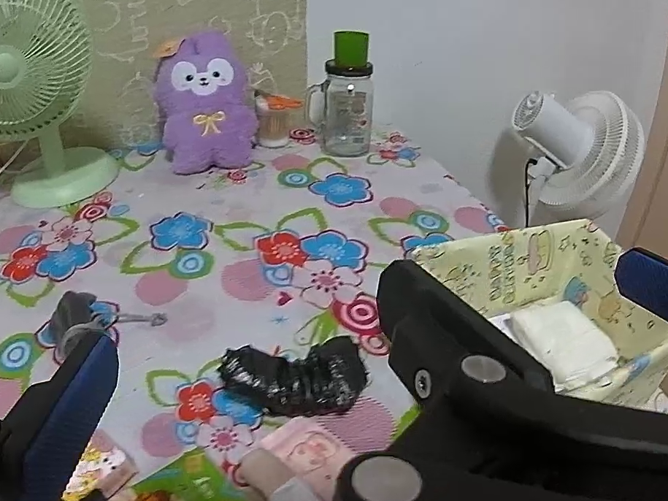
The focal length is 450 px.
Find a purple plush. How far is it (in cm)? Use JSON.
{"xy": [201, 85], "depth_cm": 62.5}
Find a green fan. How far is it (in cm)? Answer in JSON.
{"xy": [11, 41], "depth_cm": 41.6}
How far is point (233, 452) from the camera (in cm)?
27.8
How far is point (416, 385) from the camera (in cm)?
7.4
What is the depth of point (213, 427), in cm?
29.6
